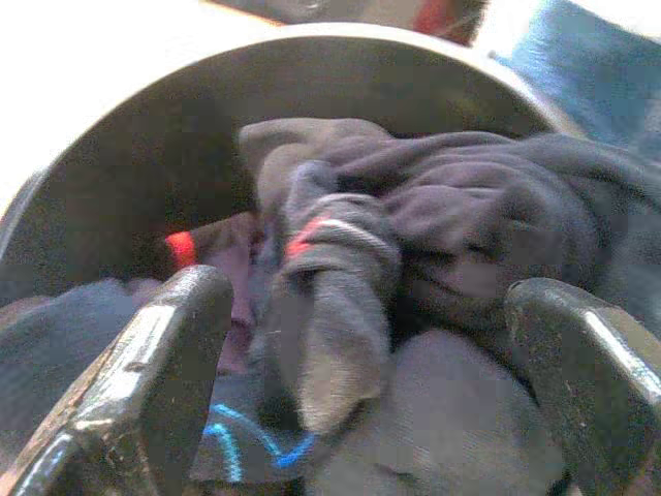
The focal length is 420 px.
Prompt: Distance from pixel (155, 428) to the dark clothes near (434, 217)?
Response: 127 millimeters or so.

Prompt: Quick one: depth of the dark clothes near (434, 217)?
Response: It's about 164 millimeters away.

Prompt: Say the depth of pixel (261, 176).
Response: Roughly 305 millimeters from the viewpoint.

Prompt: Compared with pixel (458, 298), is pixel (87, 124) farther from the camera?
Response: Yes

